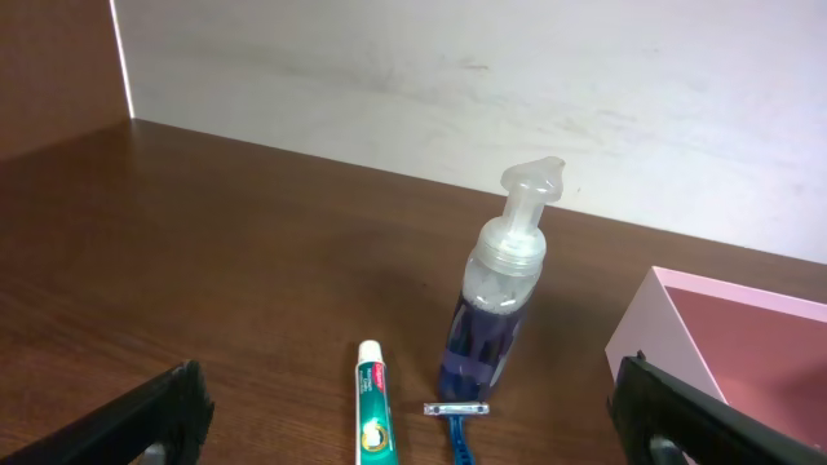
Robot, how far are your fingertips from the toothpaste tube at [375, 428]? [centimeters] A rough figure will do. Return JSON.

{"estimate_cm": 18}

